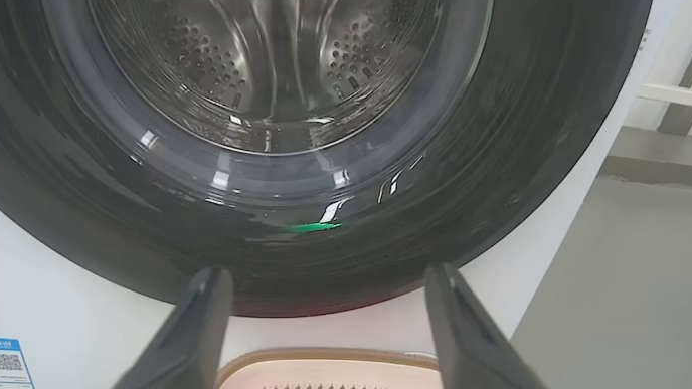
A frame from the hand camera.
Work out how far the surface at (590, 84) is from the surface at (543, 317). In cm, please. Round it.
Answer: About 63 centimeters
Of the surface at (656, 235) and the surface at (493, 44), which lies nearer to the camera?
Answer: The surface at (493, 44)
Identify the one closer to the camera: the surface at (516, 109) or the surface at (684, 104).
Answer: The surface at (516, 109)
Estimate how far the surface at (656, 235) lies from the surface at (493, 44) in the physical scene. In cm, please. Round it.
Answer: About 113 centimeters
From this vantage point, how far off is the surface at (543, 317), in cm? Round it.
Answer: About 88 centimeters
